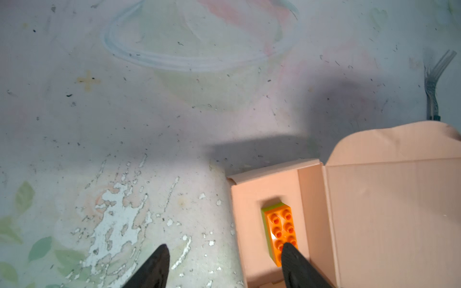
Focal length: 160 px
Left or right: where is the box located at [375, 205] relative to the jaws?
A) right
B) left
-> A) right
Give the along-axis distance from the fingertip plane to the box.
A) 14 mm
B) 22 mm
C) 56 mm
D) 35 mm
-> C) 56 mm
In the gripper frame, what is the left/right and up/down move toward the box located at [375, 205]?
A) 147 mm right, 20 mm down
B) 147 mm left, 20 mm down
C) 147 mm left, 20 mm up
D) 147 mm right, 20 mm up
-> A) 147 mm right, 20 mm down
